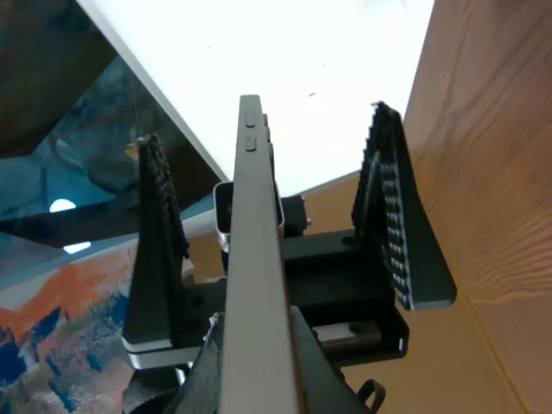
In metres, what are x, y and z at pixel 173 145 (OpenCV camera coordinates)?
(-0.178, -0.106, 0.634)

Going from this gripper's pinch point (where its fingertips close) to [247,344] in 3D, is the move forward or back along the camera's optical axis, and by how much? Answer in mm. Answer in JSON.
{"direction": "back", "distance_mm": 30}

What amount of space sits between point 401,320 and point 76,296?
919 mm

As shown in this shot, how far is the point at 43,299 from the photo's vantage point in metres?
0.90

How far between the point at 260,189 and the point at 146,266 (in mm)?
69

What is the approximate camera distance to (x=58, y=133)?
0.52 meters

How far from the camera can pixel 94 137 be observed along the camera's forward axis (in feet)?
1.80

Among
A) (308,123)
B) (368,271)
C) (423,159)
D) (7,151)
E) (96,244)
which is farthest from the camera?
(96,244)

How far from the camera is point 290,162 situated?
2.451 feet

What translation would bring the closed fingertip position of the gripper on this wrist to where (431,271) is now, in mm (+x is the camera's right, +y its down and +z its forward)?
(66, -10, 51)

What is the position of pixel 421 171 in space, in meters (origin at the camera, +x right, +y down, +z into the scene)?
(0.282, -0.068, 0.747)

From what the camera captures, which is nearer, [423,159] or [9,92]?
[9,92]

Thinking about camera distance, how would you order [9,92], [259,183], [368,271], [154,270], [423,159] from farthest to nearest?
[423,159] > [9,92] > [368,271] > [154,270] > [259,183]

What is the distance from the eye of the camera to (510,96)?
40.7cm

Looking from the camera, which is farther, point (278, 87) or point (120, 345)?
point (120, 345)

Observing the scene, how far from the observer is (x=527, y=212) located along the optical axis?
0.45 meters

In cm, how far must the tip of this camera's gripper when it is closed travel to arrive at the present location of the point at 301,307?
8.5

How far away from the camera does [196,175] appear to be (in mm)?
748

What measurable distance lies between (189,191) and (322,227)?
311mm

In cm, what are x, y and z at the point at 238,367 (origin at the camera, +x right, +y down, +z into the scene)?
(-0.6, 2.6, 6.1)

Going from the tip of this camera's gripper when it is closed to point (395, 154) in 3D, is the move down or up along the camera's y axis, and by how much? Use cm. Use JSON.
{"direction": "up", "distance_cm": 5.4}

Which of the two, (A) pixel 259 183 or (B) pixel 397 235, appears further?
(B) pixel 397 235

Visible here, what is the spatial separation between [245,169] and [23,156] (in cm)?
56.8

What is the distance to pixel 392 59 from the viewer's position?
551 millimetres

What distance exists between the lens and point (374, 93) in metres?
0.62

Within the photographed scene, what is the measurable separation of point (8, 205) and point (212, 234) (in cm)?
41.4

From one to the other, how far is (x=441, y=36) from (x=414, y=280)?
457mm
